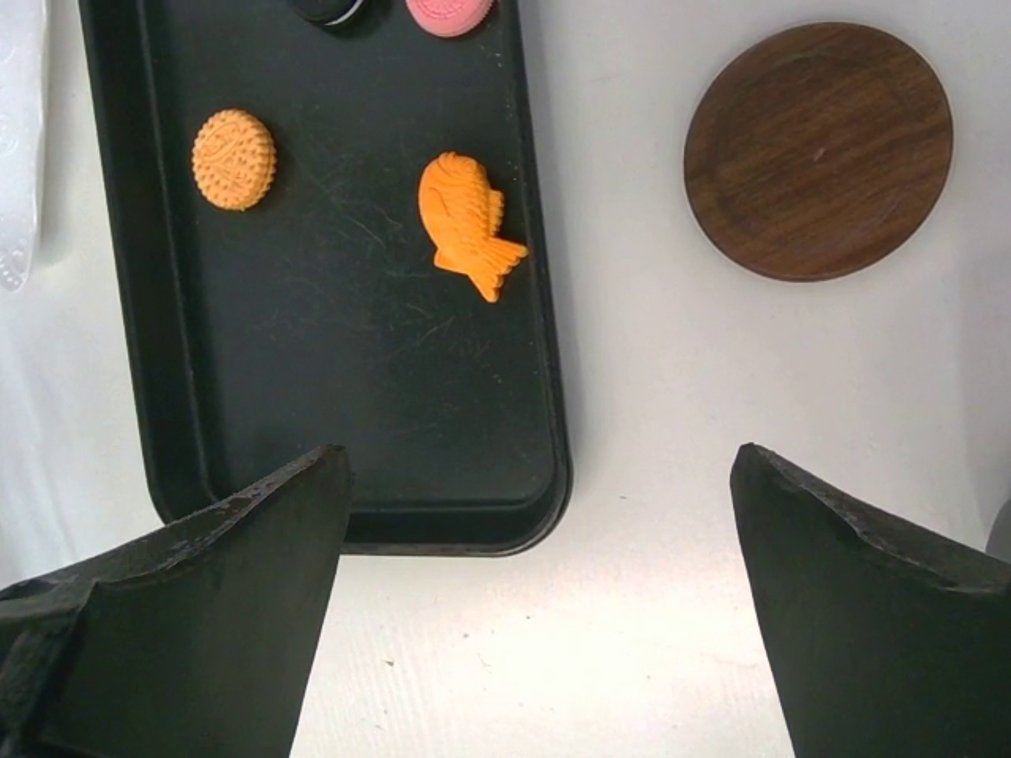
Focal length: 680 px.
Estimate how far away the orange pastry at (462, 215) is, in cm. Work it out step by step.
True span ≈ 6.3 cm
Opposite edges: (437, 158), (499, 298)
Apparent span = √((499 - 437)² + (298 - 158)²) = 153 px
Depth = focal length × true span / apparent span = 680 × 6.3 / 153 = 28.0 cm
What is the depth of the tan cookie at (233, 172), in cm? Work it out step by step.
True span ≈ 4.8 cm
Opposite edges: (233, 109), (233, 209)
Apparent span = 209 - 109 = 100 px
Depth = focal length × true span / apparent span = 680 × 4.8 / 100 = 32.6 cm
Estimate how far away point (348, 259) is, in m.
0.325
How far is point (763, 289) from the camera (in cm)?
25.5
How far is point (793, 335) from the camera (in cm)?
25.2
